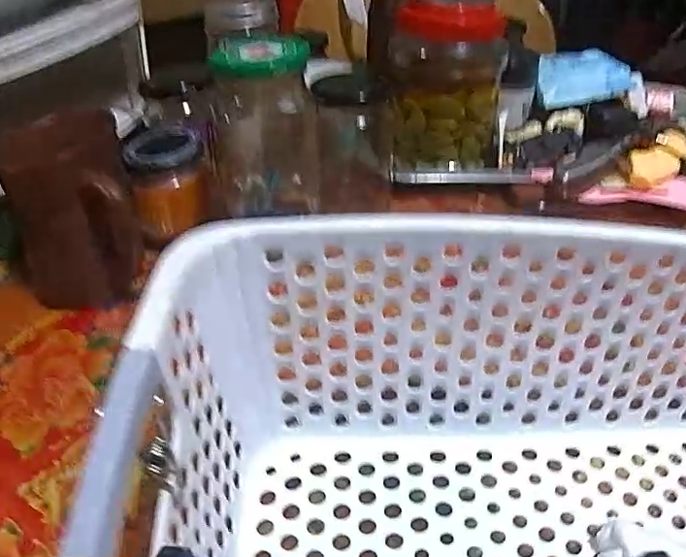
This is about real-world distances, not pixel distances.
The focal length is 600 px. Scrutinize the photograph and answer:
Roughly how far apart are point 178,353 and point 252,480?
0.310ft

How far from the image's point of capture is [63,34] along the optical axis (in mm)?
370

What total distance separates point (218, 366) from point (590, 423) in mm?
181

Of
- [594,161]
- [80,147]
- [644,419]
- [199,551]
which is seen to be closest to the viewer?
[199,551]

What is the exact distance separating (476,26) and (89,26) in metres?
0.28

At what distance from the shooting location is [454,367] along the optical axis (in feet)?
0.84

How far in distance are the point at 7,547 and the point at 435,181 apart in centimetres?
38.9

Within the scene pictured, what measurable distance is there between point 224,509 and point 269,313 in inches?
3.22

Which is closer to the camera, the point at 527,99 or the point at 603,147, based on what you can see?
the point at 603,147

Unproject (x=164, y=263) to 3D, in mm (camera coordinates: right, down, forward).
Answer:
(-63, -7, 207)

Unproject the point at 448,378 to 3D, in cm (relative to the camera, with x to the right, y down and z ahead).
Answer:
(4.7, 4.4, 26.1)

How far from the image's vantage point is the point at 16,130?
36.6 centimetres

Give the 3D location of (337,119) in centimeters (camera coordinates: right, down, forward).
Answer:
(-0.5, -10.4, 38.1)

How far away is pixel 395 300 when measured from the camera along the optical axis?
0.24 m

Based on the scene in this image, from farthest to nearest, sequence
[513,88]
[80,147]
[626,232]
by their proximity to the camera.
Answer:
[513,88], [80,147], [626,232]

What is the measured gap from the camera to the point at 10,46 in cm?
35.0

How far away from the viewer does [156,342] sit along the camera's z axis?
0.18 m

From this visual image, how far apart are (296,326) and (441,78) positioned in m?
0.28

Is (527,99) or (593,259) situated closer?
(593,259)

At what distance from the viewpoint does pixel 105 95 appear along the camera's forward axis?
1.387ft

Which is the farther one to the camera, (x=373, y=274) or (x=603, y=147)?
(x=603, y=147)

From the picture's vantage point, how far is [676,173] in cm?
47.1

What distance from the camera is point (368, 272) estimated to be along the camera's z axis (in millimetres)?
230
